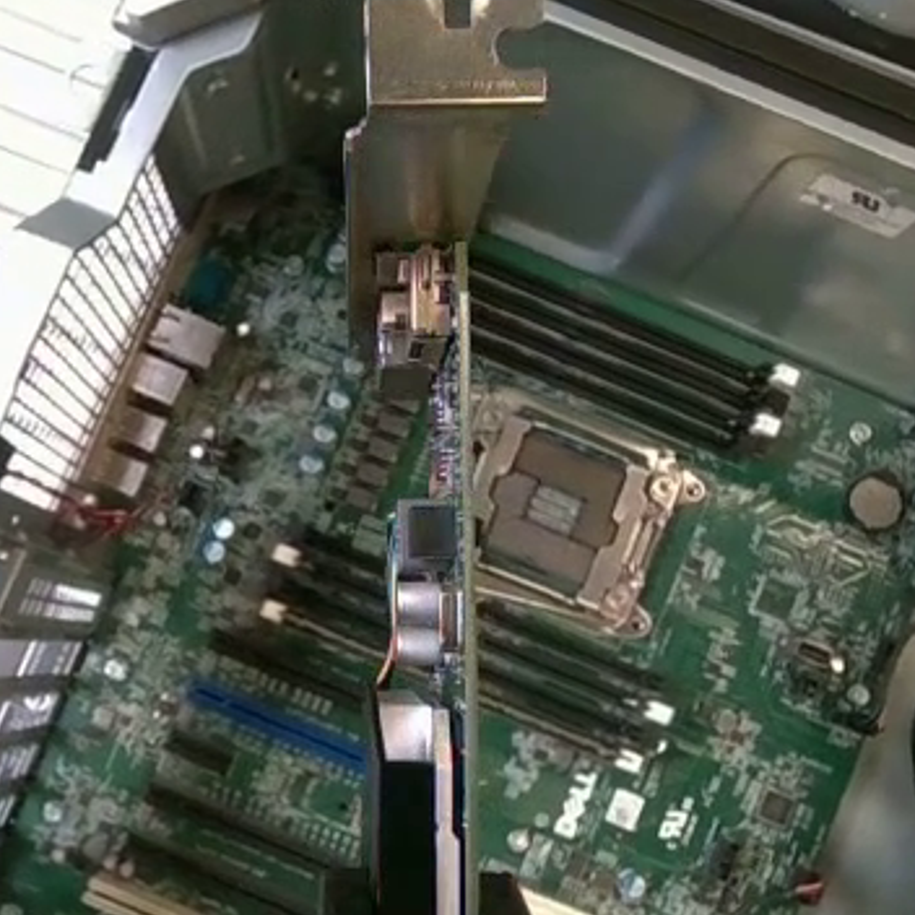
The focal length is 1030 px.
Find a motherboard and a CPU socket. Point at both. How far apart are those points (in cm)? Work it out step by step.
Motherboard: pixel (713, 518), depth ≈ 39.0 cm
CPU socket: pixel (573, 497), depth ≈ 39.0 cm
Gap across the image ≈ 5.4 cm
Depth gap = 39.0 − 39.0 = 0.0 cm
Straight-line distance = √(gap across the image² + depth gap²) = √(5.4² + 0.0²) = 5.4 cm
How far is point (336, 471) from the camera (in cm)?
39.1
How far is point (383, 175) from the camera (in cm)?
15.3
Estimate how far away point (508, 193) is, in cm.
37.6
